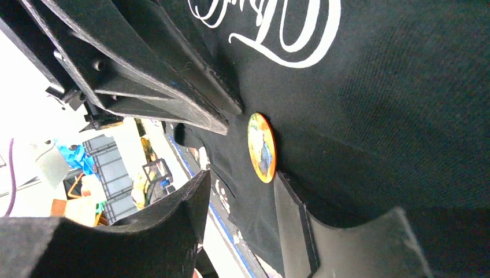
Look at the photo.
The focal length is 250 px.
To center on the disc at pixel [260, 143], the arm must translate right.
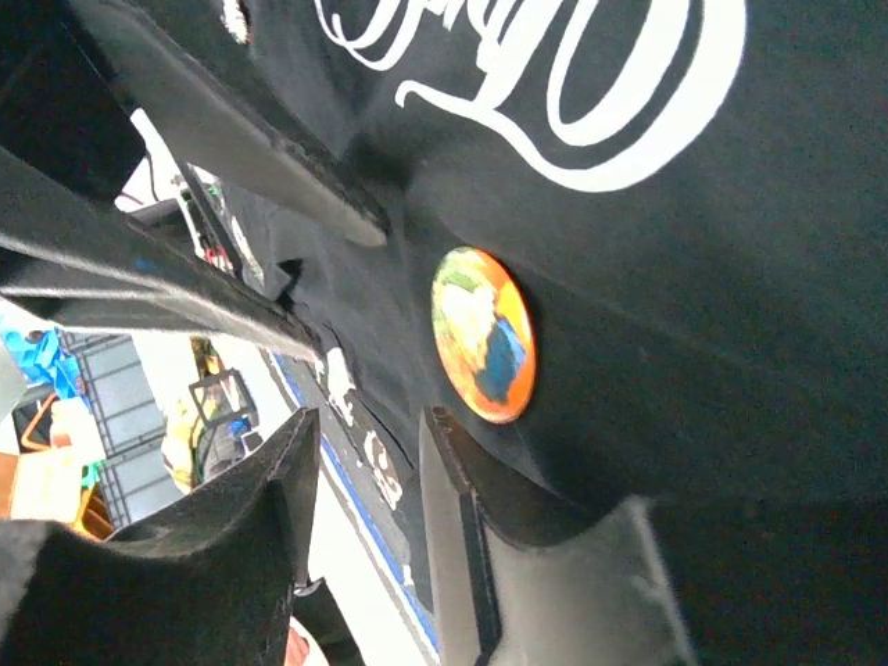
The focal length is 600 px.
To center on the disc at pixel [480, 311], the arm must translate right.
